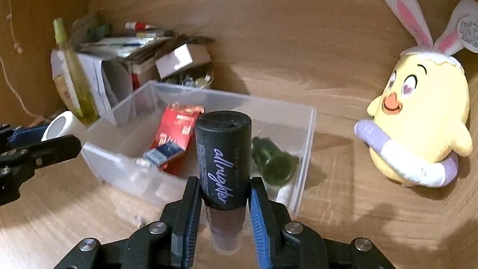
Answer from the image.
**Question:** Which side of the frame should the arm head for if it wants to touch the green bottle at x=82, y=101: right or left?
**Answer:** left

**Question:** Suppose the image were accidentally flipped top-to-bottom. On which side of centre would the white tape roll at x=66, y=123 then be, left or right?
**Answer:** left

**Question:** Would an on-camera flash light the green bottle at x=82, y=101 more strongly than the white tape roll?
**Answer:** no

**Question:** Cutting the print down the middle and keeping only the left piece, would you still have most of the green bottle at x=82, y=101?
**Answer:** yes

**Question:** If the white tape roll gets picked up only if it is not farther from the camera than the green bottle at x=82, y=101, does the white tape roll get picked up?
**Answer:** yes

